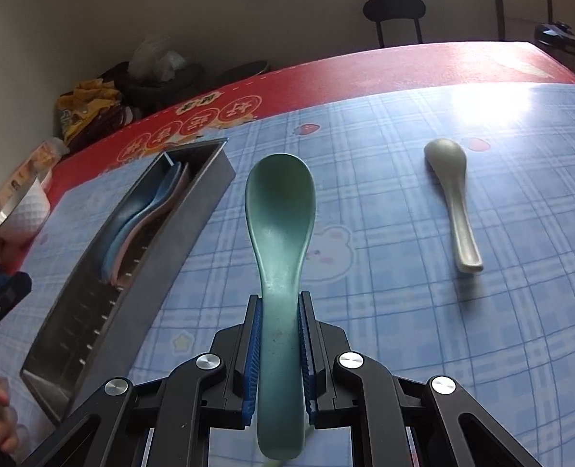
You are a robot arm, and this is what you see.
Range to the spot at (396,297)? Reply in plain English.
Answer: The z-distance from the camera to the spot at (396,297) is 16.7cm.
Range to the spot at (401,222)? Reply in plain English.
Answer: The z-distance from the camera to the spot at (401,222) is 20.0cm.
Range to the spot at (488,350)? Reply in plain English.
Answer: The z-distance from the camera to the spot at (488,350) is 12.6cm.
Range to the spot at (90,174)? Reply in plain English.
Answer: The z-distance from the camera to the spot at (90,174) is 48.0cm.
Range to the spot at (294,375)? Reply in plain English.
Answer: The z-distance from the camera to the spot at (294,375) is 9.7cm.
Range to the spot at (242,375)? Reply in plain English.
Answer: The z-distance from the camera to the spot at (242,375) is 7.4cm.
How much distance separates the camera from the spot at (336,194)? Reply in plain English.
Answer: The spot at (336,194) appears at a camera distance of 23.8cm.
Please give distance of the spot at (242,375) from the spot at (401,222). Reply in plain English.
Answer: The spot at (242,375) and the spot at (401,222) sit about 16.3cm from each other.
